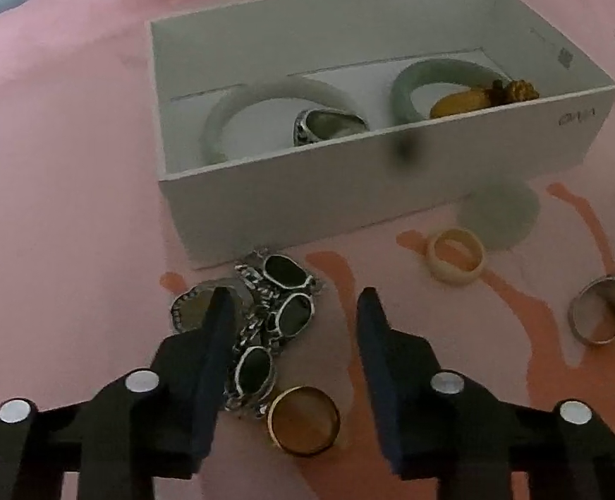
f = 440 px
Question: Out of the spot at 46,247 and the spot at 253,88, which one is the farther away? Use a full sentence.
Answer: Of the spot at 46,247 and the spot at 253,88, the more distant from the viewpoint is the spot at 253,88.

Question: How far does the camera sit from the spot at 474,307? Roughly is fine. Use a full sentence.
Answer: Relative to the camera, the spot at 474,307 sits at a depth of 14 centimetres.

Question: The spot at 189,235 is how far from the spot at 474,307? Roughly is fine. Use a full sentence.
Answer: In the real scene, the spot at 474,307 and the spot at 189,235 are separated by 10 centimetres, point to point.

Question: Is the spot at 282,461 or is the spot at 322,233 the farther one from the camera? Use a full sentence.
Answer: From the camera's viewpoint, the farther of the spot at 282,461 and the spot at 322,233 is the spot at 322,233.

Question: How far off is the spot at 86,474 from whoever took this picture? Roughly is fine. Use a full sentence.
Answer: The estimated depth of the spot at 86,474 from the camera is 6 centimetres.

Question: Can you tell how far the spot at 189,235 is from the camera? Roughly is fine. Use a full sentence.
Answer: The camera is separated from the spot at 189,235 by 13 centimetres.

